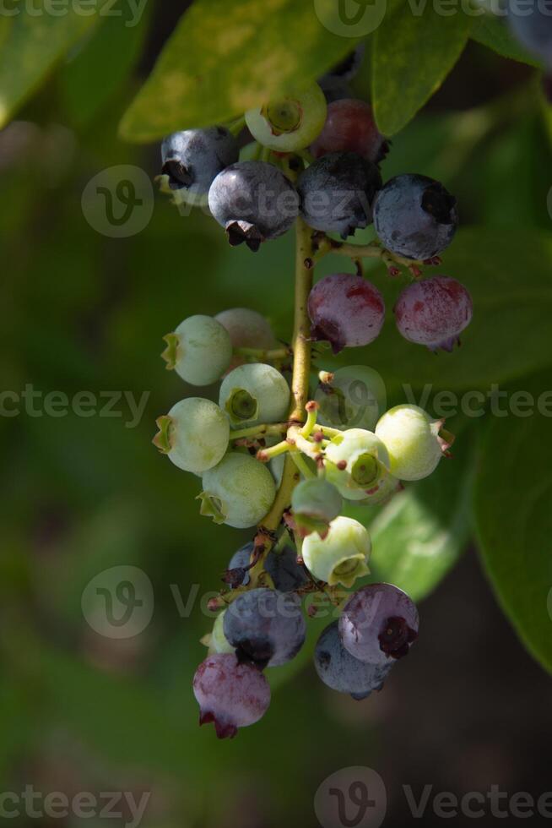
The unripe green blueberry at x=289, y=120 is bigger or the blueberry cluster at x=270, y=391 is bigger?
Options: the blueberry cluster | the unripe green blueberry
the blueberry cluster
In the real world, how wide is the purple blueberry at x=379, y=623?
0.5 inches
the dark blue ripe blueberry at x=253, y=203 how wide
0.5 inches
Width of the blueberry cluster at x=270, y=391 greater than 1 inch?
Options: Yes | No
Yes
